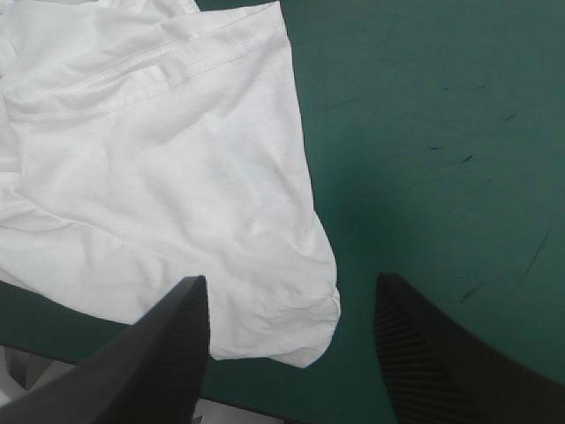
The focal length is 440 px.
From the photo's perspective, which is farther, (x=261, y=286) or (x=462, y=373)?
(x=261, y=286)

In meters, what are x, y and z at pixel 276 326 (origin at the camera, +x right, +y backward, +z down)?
(-0.003, -0.259, 0.080)

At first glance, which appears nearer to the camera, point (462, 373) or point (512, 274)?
point (462, 373)

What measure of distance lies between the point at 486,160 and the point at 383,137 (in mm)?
59

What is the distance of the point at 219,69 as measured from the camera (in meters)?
0.270

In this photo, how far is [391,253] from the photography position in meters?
0.262

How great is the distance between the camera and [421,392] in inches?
3.40

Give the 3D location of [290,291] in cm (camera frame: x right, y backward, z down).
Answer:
(0.6, -25.9, 5.9)

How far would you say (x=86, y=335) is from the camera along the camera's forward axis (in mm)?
295

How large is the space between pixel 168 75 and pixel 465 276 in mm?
216

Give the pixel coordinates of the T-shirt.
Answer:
[177, 177]

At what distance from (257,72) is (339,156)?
0.072 m

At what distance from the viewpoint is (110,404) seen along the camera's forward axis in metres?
0.065

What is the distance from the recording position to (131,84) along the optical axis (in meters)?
0.275

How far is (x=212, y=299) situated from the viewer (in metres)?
0.264

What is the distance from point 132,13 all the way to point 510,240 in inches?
10.32

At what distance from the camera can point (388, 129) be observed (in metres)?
0.259
